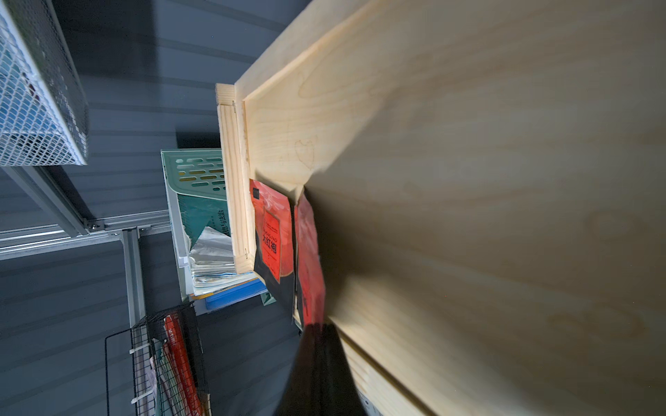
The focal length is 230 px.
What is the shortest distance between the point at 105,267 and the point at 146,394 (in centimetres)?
28.8

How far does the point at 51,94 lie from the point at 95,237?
0.544m

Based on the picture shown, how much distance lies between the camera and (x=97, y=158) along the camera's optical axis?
419mm

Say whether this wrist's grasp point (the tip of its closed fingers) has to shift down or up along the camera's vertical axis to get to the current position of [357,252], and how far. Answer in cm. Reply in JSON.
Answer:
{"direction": "up", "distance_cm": 2.9}

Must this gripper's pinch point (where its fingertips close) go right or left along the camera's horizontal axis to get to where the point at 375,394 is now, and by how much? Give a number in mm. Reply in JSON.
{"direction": "right", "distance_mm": 25}

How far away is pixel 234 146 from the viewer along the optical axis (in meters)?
0.232

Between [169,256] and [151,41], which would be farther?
[169,256]

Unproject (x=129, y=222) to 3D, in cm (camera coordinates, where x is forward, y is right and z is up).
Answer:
(60.3, -50.1, -4.6)

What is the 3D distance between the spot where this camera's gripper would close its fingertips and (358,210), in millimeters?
52

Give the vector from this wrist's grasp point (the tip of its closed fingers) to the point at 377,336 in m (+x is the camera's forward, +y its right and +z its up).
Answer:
(0.012, 0.025, -0.006)

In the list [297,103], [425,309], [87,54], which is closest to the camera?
[425,309]

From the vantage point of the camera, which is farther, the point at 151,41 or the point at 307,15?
the point at 151,41

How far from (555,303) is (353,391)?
0.176 feet

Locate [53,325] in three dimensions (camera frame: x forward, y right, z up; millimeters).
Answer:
(489, -566, -239)

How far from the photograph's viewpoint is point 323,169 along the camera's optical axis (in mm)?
126

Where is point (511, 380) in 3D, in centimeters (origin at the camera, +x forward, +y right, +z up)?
(6.5, 5.3, -4.6)

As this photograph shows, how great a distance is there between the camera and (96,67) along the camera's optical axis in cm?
29.8

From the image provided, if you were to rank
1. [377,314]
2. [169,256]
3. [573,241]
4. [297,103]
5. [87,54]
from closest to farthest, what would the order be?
1. [573,241]
2. [377,314]
3. [297,103]
4. [87,54]
5. [169,256]

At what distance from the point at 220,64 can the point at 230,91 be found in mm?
173

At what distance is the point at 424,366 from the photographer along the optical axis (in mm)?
88

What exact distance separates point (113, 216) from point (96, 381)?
0.335m

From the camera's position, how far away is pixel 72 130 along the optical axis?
0.223 m

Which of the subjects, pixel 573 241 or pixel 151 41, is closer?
pixel 573 241

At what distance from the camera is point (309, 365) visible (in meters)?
0.069

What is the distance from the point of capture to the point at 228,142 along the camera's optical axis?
0.229 meters

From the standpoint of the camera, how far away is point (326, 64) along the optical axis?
113 millimetres

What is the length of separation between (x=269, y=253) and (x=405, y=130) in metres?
0.148
